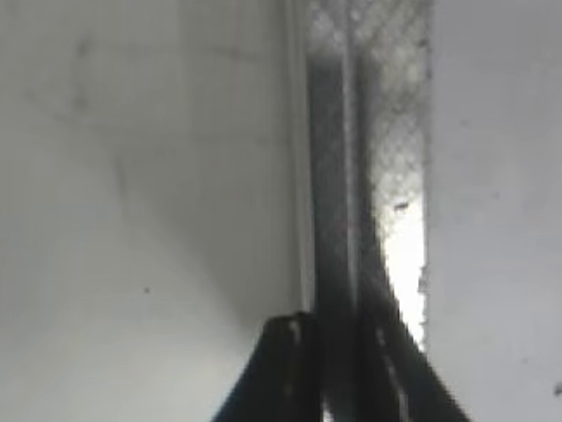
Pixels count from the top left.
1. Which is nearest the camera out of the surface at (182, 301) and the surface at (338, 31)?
the surface at (338, 31)
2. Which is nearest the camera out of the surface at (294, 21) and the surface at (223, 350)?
the surface at (294, 21)
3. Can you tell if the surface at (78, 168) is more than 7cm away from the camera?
yep
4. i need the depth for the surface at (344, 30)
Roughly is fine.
about 10cm
